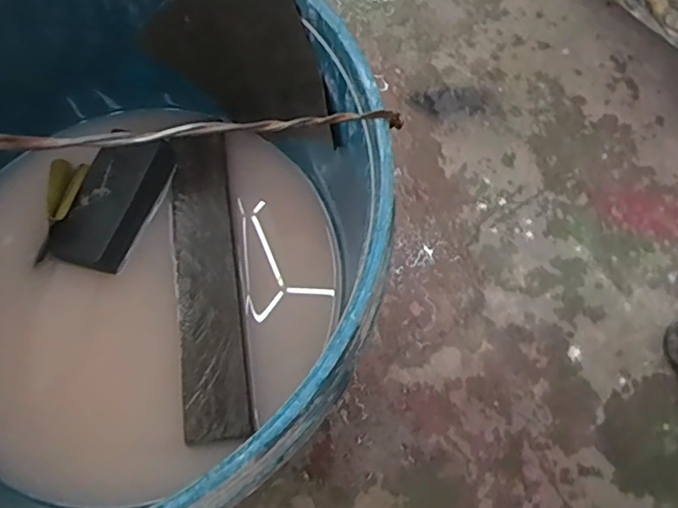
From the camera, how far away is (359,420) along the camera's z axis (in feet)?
1.670

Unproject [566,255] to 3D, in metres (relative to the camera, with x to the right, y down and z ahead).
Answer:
(0.238, 0.002, 0.579)

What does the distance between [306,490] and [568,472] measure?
0.236 metres

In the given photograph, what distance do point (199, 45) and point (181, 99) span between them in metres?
0.060

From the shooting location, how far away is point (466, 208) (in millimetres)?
596

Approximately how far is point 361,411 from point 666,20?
537 mm

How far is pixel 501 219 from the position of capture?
0.591 metres

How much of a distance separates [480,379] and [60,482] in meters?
0.360

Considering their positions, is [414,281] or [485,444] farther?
[414,281]

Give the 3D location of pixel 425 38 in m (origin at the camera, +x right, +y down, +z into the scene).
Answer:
(0.108, -0.269, 0.683)

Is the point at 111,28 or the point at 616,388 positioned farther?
the point at 616,388

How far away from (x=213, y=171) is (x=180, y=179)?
0.080 feet

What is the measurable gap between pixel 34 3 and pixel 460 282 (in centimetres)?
43.0

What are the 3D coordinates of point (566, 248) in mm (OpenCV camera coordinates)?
(240, -6, 583)

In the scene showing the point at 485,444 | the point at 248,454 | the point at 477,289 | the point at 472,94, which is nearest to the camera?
the point at 248,454

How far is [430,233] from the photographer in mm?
584

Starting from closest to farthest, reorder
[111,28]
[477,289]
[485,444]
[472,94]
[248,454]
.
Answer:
[248,454], [111,28], [485,444], [477,289], [472,94]

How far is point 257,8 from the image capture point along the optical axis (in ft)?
0.986

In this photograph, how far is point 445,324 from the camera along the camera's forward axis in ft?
1.804

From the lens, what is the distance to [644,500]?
1.631 ft

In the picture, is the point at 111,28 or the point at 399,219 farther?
the point at 399,219

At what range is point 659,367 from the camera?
0.541 m

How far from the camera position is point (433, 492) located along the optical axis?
49.1cm
